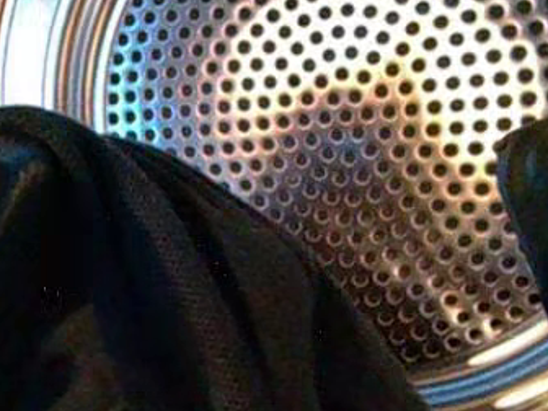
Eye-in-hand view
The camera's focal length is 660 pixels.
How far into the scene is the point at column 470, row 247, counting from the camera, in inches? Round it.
15 inches
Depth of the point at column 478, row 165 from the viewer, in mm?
383 millimetres
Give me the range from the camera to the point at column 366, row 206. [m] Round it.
0.40 metres
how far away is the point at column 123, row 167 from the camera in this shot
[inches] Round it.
4 inches
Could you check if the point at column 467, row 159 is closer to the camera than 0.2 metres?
no
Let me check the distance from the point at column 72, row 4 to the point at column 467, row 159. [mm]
254 millimetres
